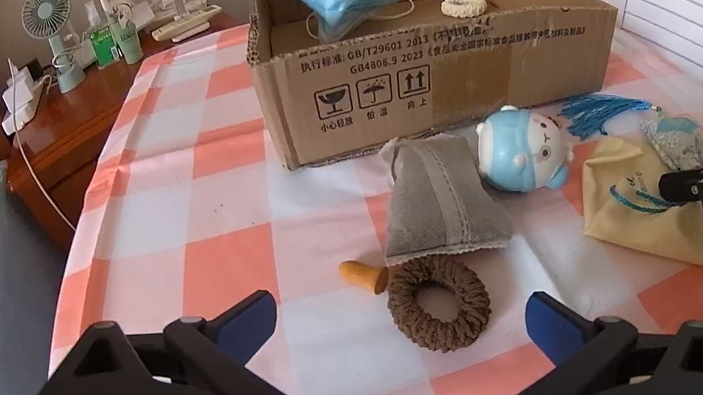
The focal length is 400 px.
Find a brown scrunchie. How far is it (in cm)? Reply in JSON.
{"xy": [439, 304], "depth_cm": 17.3}
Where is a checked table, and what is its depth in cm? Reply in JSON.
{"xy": [218, 182], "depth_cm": 24.6}
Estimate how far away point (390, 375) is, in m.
0.16
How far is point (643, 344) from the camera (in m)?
0.08
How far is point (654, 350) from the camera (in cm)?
7.8
